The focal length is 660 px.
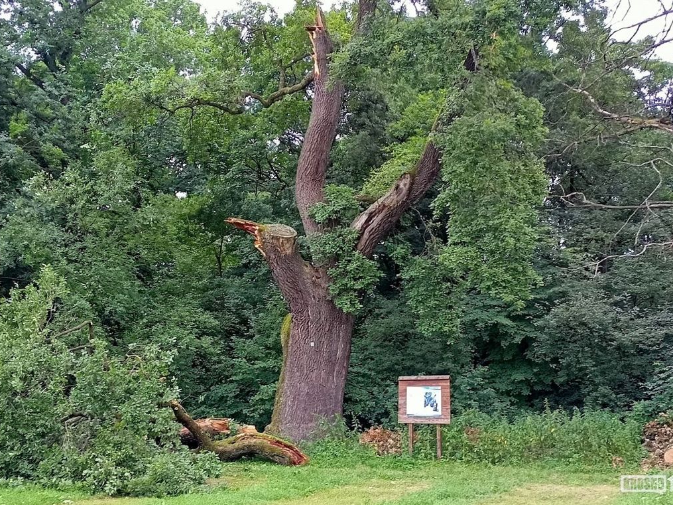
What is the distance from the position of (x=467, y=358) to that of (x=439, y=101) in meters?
5.25

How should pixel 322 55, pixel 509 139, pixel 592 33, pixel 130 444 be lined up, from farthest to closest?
pixel 592 33 > pixel 322 55 > pixel 509 139 > pixel 130 444

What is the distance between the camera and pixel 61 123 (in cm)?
1600

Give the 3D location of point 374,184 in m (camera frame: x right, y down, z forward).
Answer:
(0.71, -1.25, 12.23)

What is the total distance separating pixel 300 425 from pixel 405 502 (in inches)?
189

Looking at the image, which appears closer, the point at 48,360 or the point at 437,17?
the point at 48,360

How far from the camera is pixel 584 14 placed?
16.8 m

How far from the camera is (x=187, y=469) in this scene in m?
7.49

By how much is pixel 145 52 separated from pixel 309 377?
11.0 metres

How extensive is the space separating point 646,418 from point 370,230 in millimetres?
5122

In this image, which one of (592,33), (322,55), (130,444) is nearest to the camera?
(130,444)

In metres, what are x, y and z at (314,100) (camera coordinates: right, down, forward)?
(-0.42, -2.90, 12.64)

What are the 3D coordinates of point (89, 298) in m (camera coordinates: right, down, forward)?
(-4.73, 0.89, 12.68)

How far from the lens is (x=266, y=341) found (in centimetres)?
1347

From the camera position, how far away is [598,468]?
8.44 m

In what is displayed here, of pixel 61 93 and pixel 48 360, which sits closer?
pixel 48 360

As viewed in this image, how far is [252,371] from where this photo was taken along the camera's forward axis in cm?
1332

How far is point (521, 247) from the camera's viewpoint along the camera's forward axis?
998 cm

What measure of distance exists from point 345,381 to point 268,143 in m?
6.38

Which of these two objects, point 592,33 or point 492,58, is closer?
point 492,58

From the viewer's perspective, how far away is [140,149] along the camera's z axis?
50.6ft

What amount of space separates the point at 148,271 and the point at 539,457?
366 inches

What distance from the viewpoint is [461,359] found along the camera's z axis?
13561mm
